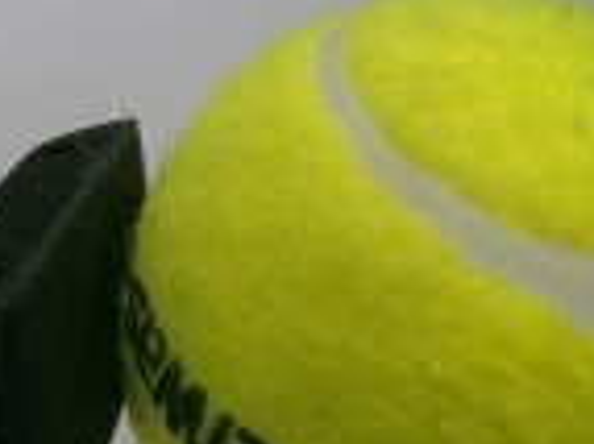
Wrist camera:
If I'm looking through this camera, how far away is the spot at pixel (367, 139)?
7.4 centimeters

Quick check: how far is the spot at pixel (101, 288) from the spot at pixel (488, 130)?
4.5 centimeters

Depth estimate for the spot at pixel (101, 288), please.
9.6 centimeters

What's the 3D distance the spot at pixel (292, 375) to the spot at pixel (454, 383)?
1.3 centimeters

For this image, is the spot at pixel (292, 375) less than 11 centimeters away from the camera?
yes

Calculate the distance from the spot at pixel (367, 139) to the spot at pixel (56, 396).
3.8 centimeters

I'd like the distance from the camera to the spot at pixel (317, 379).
7.1 centimeters

